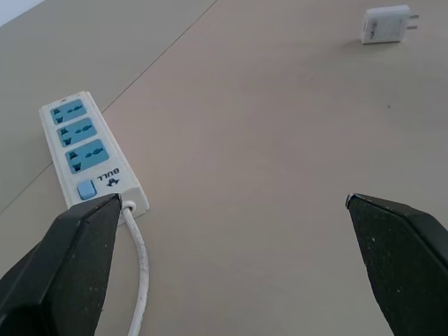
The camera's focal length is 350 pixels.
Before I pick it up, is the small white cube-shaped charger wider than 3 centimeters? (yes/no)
Yes
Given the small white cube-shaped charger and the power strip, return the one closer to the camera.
power strip
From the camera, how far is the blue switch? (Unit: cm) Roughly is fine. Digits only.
25
